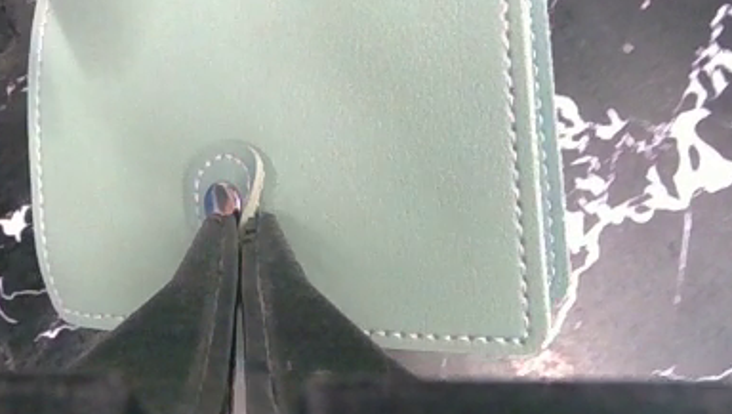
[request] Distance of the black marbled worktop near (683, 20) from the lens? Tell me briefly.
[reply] Roughly 30.2 centimeters from the viewpoint.
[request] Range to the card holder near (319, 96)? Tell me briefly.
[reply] Around 14.6 centimeters.
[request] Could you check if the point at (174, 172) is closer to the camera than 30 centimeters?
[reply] yes
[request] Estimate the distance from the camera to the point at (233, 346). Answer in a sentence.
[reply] It's 9.0 centimeters away.
